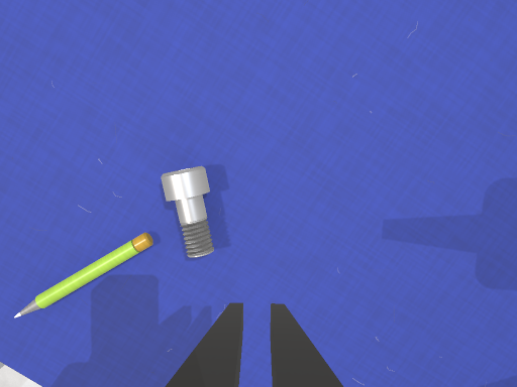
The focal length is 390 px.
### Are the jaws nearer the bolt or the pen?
The bolt

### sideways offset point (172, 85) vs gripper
Left 2.0 inches

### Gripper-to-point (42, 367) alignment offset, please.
Left 5.3 inches, down 3.6 inches

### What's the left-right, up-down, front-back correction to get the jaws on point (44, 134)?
Left 4.9 inches, up 2.1 inches, forward 4.7 inches

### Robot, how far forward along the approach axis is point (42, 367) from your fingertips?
Approx. 4.5 inches

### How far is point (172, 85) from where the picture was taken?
Approx. 8.7 inches

